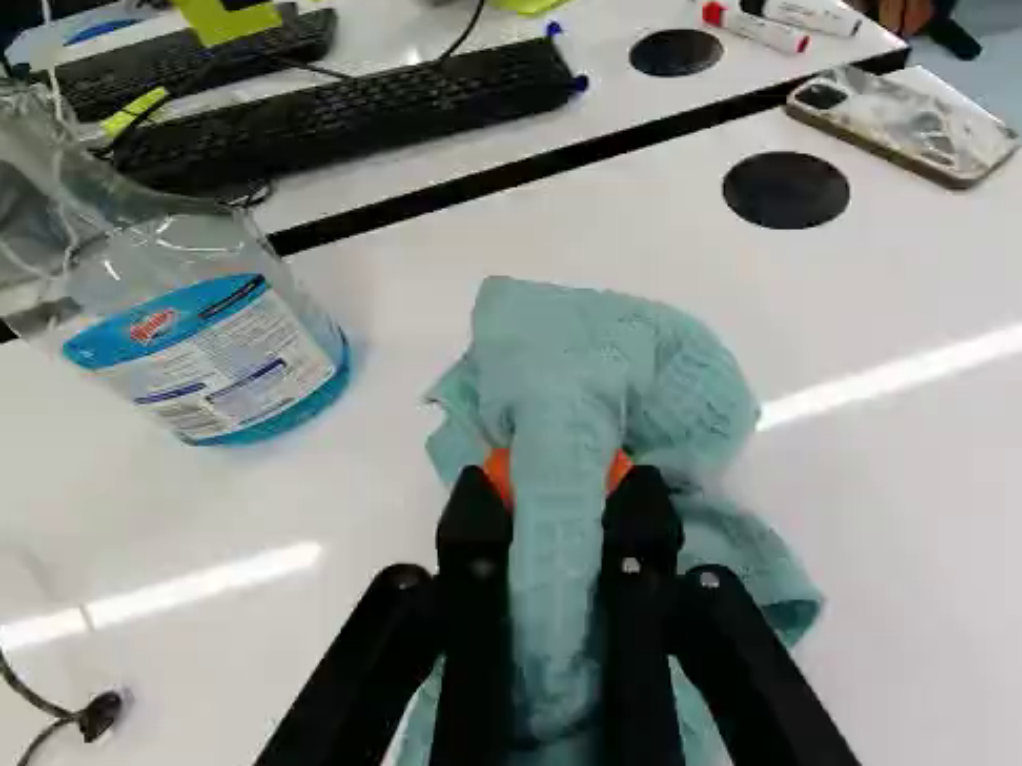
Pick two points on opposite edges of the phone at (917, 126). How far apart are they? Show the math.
Physical span ≈ 16.3 cm
Opposite edges: (810, 78), (1001, 165)
Span in pixels = √((1001 - 810)² + (165 - 78)²) = 210 px
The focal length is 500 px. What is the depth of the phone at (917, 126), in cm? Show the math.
Depth = focal length · physical span / span in pixels = 500 · 16.3 / 210 = 38.8 cm
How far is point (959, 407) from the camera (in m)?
0.271
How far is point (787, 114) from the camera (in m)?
0.426
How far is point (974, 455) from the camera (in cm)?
25.6
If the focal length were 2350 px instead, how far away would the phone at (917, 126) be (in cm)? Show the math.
Depth = focal length · physical span / span in pixels = 2350 · 16.3 / 210 = 182.4 cm
